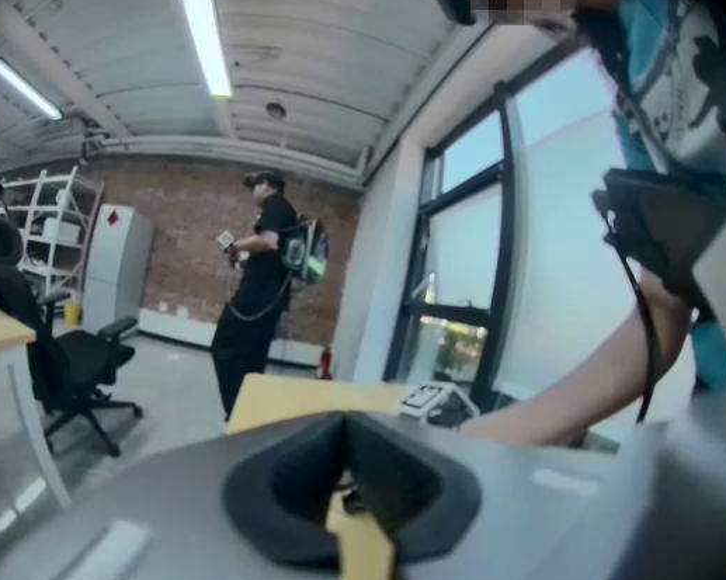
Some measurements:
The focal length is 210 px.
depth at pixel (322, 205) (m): 2.8
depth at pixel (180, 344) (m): 2.1
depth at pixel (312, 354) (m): 2.7
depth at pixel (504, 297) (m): 0.9
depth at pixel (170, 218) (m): 2.1
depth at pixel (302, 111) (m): 1.9
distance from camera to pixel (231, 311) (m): 1.1
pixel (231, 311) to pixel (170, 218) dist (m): 2.3
